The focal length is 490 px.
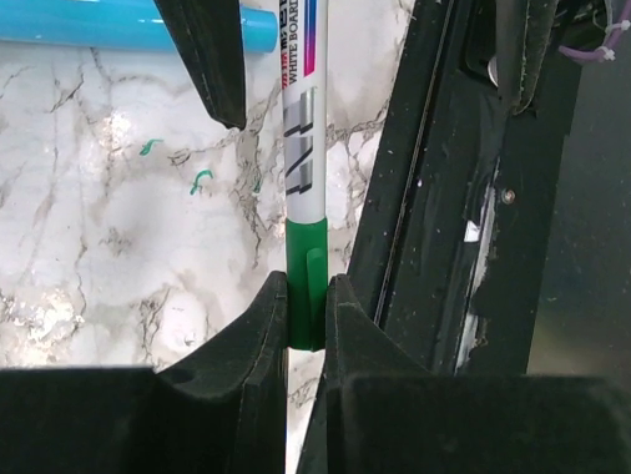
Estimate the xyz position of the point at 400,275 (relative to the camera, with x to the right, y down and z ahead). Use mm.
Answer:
(60, 27, 343)

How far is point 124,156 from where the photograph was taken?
11.31 inches

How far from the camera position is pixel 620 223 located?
0.41m

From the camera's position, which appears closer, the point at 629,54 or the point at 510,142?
the point at 510,142

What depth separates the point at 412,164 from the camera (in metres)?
0.35

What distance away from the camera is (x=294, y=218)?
0.12 meters

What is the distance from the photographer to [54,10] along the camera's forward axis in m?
0.25

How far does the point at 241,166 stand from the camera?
1.016 ft

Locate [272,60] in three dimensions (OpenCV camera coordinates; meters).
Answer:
(-0.028, -0.116, 0.320)

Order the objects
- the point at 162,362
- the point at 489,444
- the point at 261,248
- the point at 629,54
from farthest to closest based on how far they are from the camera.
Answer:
the point at 629,54 → the point at 261,248 → the point at 162,362 → the point at 489,444

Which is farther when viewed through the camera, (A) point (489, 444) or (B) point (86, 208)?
(B) point (86, 208)

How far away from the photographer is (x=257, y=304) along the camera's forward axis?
114mm

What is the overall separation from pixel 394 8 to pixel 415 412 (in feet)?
1.22

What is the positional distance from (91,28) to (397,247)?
0.23 meters

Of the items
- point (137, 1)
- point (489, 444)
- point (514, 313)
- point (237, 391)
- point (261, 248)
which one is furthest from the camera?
point (514, 313)

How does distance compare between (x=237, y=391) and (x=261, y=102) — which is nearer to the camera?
(x=237, y=391)

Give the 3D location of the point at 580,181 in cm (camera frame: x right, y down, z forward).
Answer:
(22.2, -4.6, 39.8)

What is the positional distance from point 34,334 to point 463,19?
363 mm

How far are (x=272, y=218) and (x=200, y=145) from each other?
0.209ft

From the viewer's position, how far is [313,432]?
315 mm

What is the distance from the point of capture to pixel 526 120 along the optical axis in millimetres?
383

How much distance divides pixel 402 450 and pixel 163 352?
0.28 metres

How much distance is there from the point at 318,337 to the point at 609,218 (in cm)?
37.3
